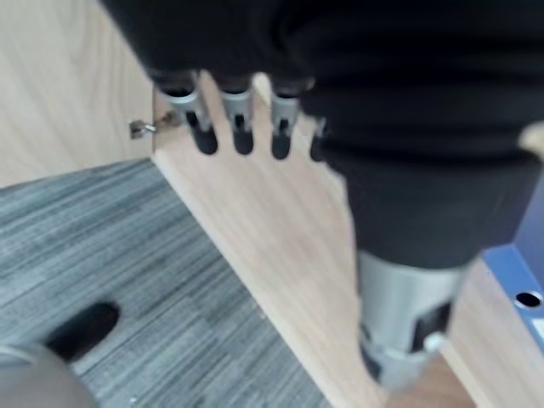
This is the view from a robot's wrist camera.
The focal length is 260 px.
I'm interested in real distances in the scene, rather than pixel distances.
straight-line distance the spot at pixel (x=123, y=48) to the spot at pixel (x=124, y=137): 202 mm
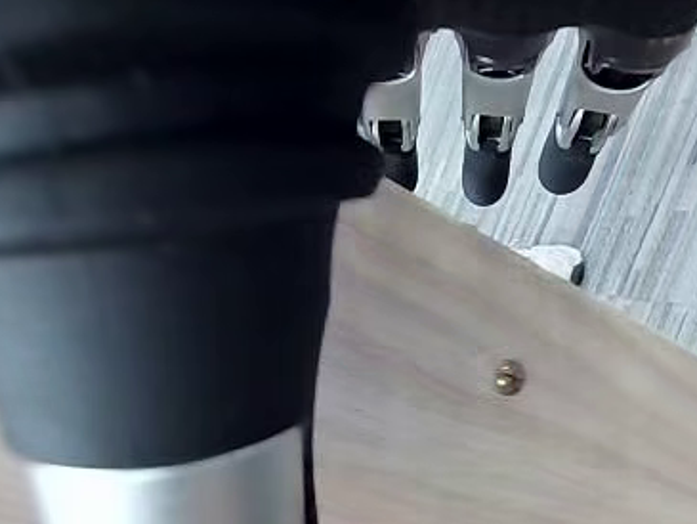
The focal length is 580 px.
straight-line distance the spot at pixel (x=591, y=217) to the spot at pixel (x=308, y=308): 1140 mm
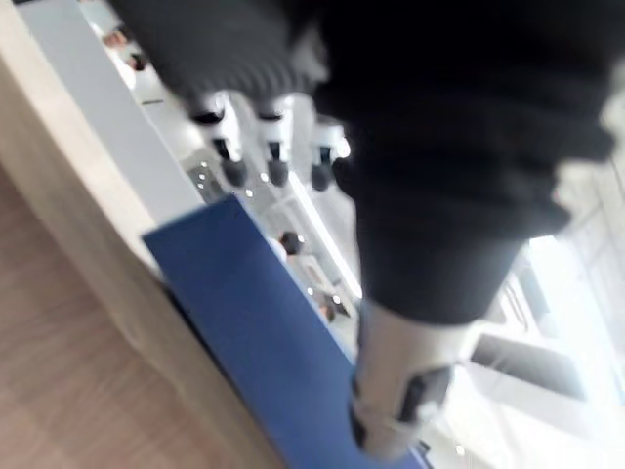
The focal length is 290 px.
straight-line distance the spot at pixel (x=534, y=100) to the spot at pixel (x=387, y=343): 56 mm
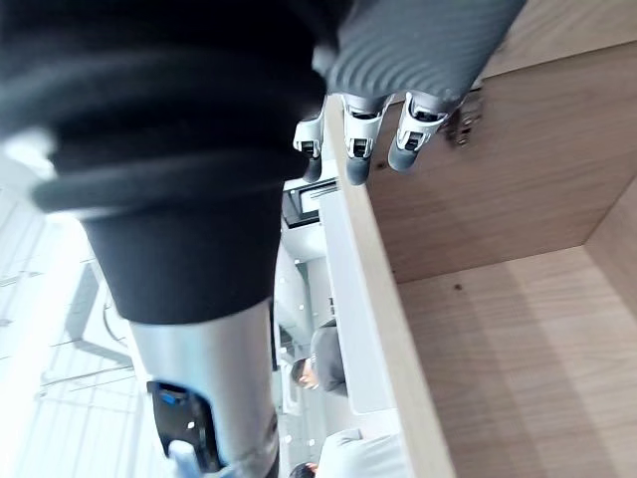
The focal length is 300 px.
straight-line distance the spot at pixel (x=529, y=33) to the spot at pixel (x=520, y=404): 366 mm
